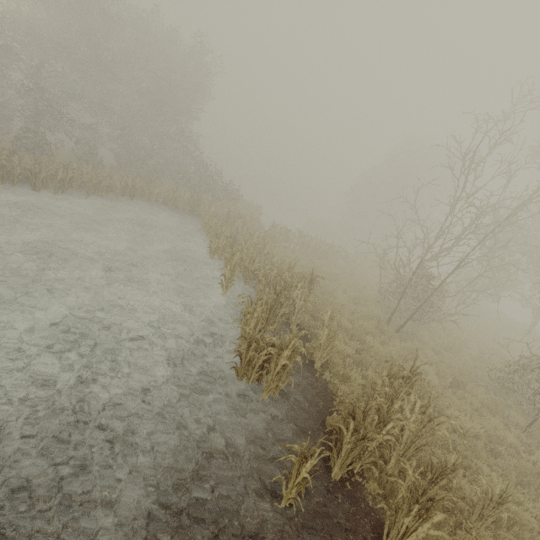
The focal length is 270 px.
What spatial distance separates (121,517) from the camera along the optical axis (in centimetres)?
358

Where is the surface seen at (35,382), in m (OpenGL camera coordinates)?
(-4.31, -2.07, -4.95)

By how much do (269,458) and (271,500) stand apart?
699 mm

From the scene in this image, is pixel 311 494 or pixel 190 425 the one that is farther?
pixel 190 425

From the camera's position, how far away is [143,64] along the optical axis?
24.5m

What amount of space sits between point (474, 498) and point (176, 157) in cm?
3457

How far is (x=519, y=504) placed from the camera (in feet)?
18.6

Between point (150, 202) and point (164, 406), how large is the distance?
789 inches

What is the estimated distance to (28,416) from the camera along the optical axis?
173 inches

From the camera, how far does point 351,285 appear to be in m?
18.1

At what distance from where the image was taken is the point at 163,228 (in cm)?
1689

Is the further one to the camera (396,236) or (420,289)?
(420,289)

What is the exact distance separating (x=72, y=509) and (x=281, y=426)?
11.9ft

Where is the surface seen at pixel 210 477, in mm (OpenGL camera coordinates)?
(-966, -3379, -4387)

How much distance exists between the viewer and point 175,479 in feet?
13.8

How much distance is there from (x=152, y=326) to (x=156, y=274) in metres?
3.58

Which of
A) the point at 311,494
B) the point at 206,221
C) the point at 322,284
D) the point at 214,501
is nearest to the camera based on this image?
the point at 214,501

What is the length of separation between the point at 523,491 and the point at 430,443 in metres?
2.08

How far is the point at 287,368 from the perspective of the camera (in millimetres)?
6246

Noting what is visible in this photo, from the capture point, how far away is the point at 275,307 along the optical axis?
8.97 metres

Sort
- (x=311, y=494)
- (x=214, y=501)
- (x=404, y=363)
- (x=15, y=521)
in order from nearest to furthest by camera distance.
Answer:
(x=15, y=521), (x=214, y=501), (x=311, y=494), (x=404, y=363)

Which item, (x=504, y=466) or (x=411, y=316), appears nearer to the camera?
(x=504, y=466)
